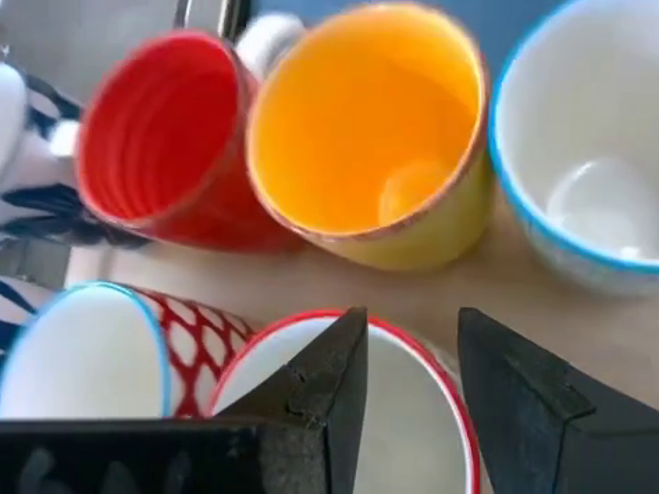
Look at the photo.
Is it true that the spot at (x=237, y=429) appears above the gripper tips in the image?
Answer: No.
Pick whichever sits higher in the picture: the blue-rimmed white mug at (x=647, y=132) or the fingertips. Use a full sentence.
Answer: In the picture, the blue-rimmed white mug at (x=647, y=132) appears higher than the fingertips.
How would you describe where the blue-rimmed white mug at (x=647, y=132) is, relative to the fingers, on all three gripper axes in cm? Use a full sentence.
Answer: In gripper coordinates, the offset from the fingertips to the blue-rimmed white mug at (x=647, y=132) is 9.4 cm right, 3.9 cm up and 7.8 cm forward.
